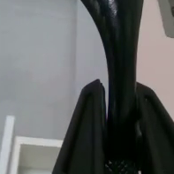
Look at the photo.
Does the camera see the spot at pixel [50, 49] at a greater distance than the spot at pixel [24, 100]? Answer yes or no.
yes
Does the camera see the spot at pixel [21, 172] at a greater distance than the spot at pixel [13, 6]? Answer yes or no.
no
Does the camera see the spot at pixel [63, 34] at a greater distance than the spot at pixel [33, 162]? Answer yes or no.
yes
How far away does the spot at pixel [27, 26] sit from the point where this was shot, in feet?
approximately 5.3ft
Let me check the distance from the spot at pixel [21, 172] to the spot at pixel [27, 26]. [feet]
approximately 3.4ft
